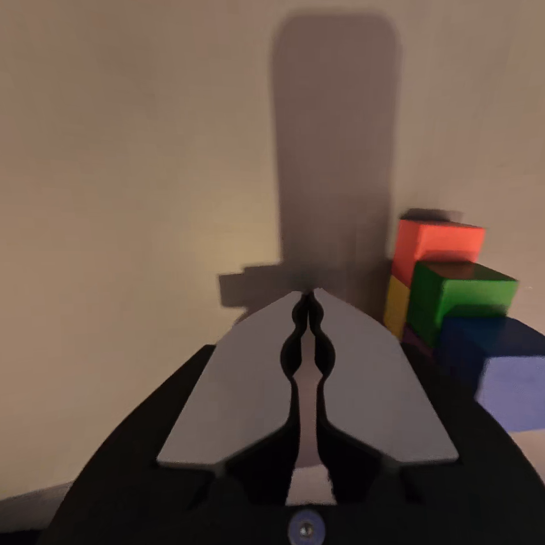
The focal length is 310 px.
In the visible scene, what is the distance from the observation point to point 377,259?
0.466ft

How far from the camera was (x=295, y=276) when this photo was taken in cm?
14.6

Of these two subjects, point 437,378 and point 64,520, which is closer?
point 64,520

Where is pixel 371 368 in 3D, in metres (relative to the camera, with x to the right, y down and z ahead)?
(0.028, 0.027, 0.082)

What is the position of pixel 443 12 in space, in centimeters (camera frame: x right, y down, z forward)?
(6.2, -9.2, 11.8)

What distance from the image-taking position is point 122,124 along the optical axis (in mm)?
134

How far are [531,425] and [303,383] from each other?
10.4cm

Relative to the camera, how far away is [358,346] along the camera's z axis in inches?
3.59

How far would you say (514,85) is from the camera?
122mm

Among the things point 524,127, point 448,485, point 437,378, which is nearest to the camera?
point 448,485

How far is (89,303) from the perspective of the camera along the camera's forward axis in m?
0.15

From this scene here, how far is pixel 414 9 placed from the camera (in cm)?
11.9

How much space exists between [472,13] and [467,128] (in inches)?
1.44

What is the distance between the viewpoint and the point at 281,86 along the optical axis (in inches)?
5.02

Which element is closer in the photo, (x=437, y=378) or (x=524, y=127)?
(x=437, y=378)

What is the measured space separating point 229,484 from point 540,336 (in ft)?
0.30

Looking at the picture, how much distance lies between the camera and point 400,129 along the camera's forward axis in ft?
0.42

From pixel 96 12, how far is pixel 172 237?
76 millimetres

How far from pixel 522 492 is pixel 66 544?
0.265 ft

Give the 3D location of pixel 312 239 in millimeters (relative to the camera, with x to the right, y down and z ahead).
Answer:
(19, -14, 142)

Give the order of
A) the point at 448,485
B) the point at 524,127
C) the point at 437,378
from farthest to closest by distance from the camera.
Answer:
the point at 524,127 → the point at 437,378 → the point at 448,485

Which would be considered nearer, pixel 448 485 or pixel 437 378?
pixel 448 485

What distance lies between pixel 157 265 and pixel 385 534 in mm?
132
